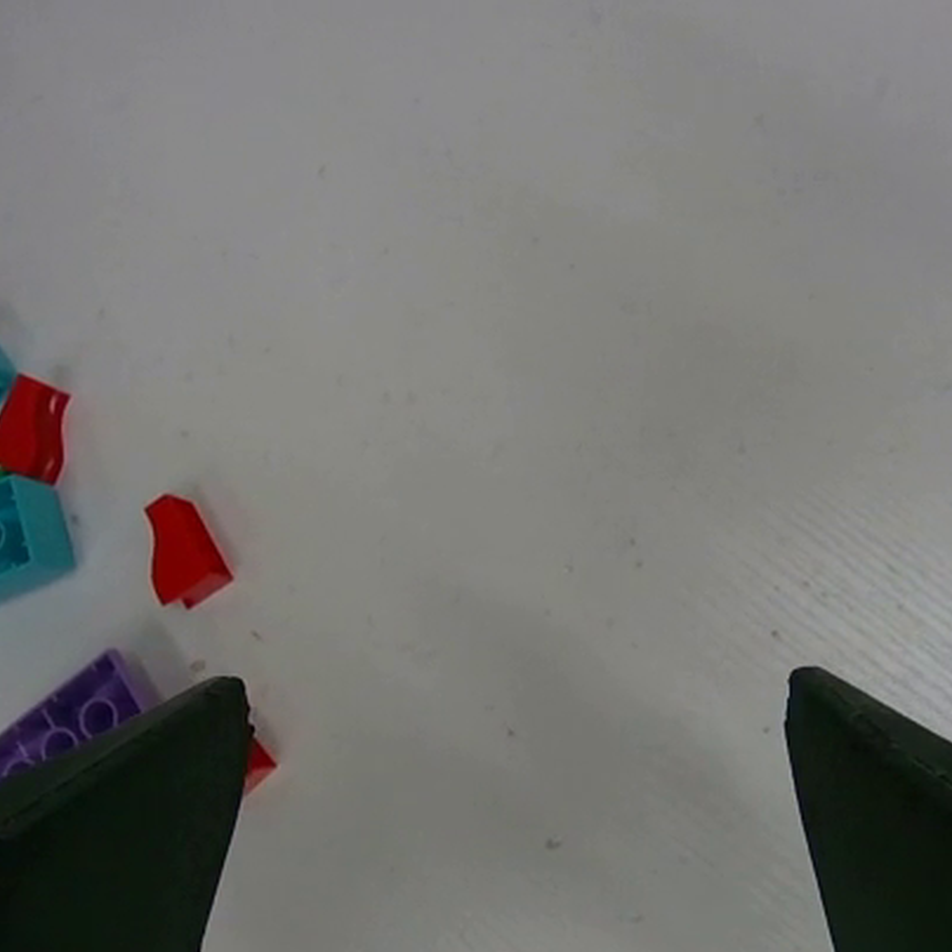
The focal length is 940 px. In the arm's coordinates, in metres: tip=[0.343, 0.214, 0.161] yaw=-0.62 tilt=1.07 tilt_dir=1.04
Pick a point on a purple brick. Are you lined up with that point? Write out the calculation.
Purple brick: pixel (107, 693)
Where the gripper would land, going straight down: (609, 718)
Error right in the picture ≈ -0.155 m
Error up in the picture ≈ 0.009 m
Picture right, in the arm's axes = (cos(yaw), sin(yaw)) = (cos(-0.62), sin(-0.62)) = (0.814, -0.581)
Picture up, in the arm's axes = (-sin(yaw), cos(yaw)) = (0.581, 0.814)
Move = error right × picture right + error up × picture up = -0.155 × (0.814, -0.581) + 0.009 × (0.581, 0.814) = (-0.121, 0.097) m
New position = tip + move = (0.343, 0.214) + (-0.121, 0.097) = (0.222, 0.311) m
Distance to move = √((-0.121)² + 0.097²) = 0.155 m
Lined up (within 0.02 m)? 0.155 ≥ 0.02, so no
